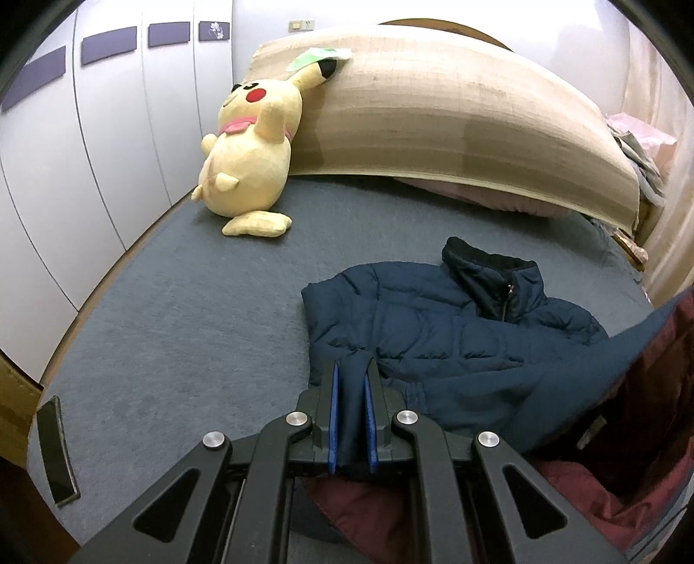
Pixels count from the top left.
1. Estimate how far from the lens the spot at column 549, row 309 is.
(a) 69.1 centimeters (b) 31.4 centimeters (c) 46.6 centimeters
b
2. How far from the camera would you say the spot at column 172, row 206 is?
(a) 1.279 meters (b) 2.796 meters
a
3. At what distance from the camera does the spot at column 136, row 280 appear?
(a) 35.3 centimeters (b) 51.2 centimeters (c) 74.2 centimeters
a
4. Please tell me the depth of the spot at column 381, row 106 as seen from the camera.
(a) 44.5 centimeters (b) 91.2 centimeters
a
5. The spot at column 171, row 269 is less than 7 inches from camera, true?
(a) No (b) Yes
a
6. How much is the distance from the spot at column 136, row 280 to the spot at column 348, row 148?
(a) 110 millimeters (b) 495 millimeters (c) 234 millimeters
b
